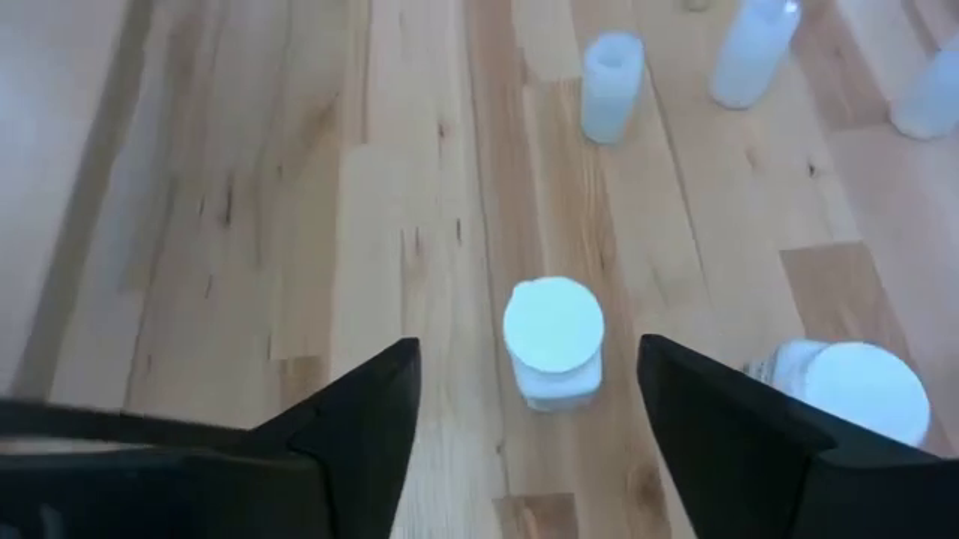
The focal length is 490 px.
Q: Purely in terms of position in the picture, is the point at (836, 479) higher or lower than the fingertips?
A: lower
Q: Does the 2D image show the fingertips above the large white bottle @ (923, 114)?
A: no
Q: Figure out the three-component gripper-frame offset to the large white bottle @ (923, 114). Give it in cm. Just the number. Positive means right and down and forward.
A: 24.0, -4.8, 19.4
